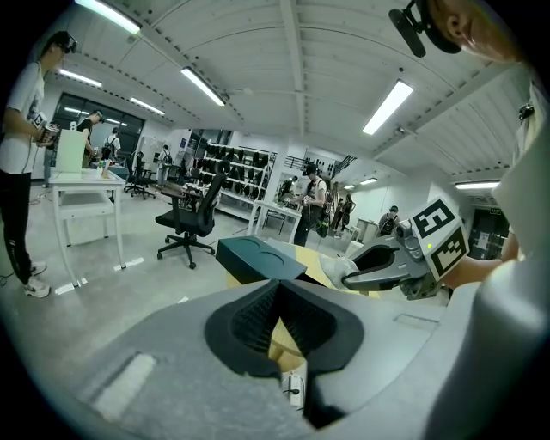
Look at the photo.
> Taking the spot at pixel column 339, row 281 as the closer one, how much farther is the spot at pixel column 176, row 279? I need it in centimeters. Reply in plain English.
The distance from the camera to the spot at pixel column 176, row 279 exceeds that to the spot at pixel column 339, row 281 by 76.0 centimeters.
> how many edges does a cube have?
12 edges
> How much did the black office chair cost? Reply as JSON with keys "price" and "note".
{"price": null, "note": "can't tell the chair's price from a photo"}
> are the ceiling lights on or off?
switched on
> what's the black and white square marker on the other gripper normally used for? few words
visual tracking of position and orientation
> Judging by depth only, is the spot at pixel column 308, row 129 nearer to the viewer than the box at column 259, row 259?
no
